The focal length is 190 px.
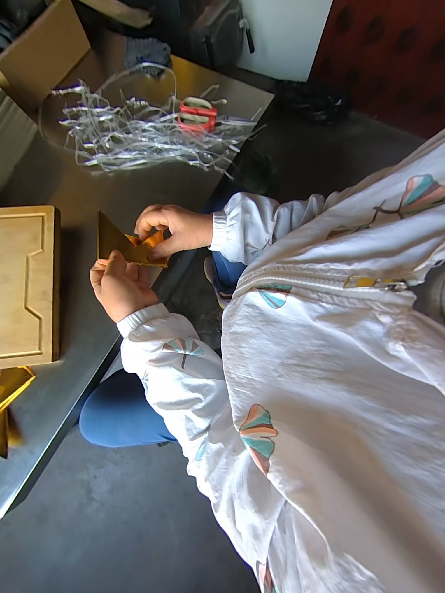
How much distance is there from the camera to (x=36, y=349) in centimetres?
33.0

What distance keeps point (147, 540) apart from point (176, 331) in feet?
3.033

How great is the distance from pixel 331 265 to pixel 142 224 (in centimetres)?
26.5

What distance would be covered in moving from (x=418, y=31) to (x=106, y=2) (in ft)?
3.611

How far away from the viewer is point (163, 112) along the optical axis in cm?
45.0

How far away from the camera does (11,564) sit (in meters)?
0.682

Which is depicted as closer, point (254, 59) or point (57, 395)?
point (57, 395)

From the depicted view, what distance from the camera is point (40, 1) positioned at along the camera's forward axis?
1.496 feet

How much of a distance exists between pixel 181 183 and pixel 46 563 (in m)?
1.309

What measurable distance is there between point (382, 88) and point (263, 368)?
1526 mm

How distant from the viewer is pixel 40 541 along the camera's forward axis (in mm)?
682

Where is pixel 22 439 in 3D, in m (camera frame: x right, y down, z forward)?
(-0.332, 0.237, 0.320)

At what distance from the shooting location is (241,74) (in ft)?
3.765

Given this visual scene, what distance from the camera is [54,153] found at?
0.436 metres

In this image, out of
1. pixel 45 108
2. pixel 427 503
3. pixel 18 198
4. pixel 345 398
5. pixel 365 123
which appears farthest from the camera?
pixel 365 123

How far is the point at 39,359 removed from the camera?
1.074 ft

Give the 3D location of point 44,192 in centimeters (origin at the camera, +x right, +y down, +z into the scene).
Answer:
(-38.8, -22.7, 42.1)

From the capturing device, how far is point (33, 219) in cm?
35.9

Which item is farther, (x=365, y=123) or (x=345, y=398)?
(x=365, y=123)

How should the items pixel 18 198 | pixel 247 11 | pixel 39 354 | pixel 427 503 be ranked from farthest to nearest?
pixel 247 11 > pixel 18 198 > pixel 39 354 > pixel 427 503

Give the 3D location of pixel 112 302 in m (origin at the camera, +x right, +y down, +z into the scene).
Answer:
(-0.132, 0.007, 0.233)

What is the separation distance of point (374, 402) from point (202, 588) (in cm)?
110.3

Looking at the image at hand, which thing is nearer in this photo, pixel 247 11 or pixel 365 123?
pixel 247 11
